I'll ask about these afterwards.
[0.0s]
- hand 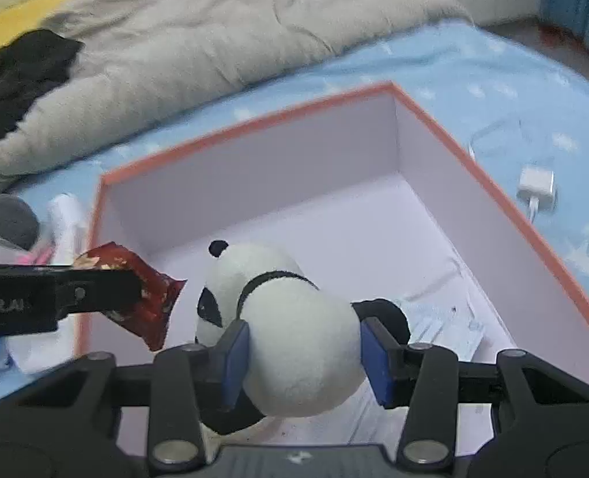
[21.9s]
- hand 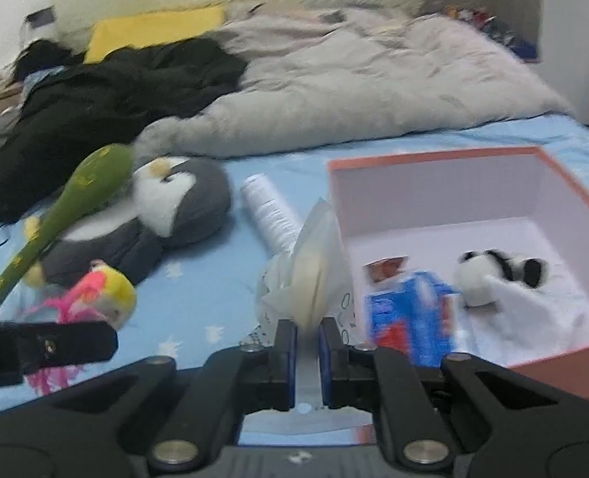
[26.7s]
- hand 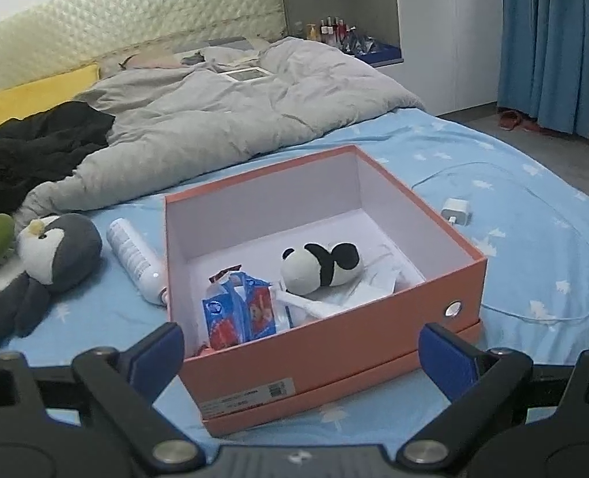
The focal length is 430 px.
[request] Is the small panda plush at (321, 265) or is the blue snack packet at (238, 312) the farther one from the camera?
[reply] The small panda plush.
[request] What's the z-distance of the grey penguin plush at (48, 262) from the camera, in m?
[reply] Approximately 0.586 m.
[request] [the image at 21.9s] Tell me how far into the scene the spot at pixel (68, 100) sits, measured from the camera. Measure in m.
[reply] Approximately 0.711 m.
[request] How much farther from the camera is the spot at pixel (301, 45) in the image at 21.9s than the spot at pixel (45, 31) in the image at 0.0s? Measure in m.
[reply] 0.323 m.
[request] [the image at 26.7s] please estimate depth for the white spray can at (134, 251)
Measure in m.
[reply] Approximately 0.624 m.
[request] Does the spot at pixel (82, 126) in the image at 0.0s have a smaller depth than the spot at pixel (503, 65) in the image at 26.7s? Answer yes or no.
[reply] Yes.
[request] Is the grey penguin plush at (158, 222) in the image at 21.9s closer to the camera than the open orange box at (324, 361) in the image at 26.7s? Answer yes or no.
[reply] No.
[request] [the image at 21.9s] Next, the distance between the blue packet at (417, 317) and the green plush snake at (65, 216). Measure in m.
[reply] Approximately 0.444 m.
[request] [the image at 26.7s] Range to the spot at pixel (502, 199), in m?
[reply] Approximately 0.674 m.
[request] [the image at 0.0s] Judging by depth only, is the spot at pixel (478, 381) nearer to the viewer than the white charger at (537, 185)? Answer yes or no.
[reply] Yes.
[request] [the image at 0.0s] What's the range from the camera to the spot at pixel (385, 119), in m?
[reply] Approximately 0.420 m.
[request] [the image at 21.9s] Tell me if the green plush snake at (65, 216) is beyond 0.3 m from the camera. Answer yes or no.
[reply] Yes.
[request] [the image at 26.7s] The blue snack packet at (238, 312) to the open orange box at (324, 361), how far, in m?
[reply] Approximately 0.115 m.
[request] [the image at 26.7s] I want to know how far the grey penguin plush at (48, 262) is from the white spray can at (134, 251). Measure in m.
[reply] Approximately 0.144 m.
